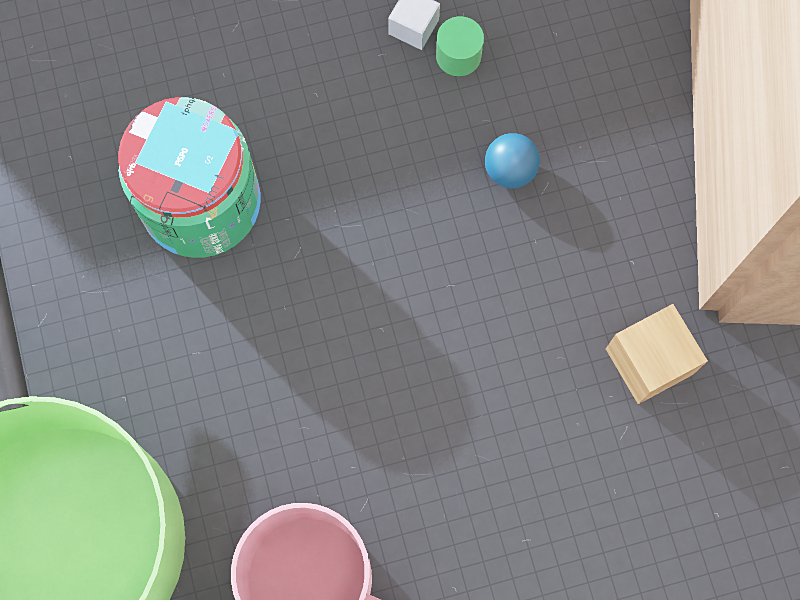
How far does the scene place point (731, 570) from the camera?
0.897m

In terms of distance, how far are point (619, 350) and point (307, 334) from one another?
0.221m

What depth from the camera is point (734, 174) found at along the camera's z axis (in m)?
0.850

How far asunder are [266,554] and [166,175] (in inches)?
10.45

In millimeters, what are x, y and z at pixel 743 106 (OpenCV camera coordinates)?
(218, -123, 832)

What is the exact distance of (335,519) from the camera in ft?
2.772

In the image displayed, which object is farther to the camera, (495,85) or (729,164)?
(495,85)

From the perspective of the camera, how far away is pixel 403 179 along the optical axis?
0.970m

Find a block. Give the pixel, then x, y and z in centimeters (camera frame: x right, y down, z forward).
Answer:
(655,353), at (17.3, 3.6, 88.9)

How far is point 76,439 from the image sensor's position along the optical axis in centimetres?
91.5

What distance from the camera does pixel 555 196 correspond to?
0.966m

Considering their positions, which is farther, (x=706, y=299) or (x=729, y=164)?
(x=706, y=299)

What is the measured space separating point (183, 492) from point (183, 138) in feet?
0.801

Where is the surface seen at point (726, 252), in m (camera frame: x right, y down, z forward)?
(0.216, -0.031, 0.865)

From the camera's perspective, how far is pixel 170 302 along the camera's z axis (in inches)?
37.21

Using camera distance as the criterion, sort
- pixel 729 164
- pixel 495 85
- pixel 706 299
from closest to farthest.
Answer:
1. pixel 729 164
2. pixel 706 299
3. pixel 495 85

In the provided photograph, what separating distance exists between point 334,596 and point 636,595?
206mm

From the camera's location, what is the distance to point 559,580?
89.5 cm

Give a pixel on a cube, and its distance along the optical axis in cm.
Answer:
[414,21], 97.2 cm
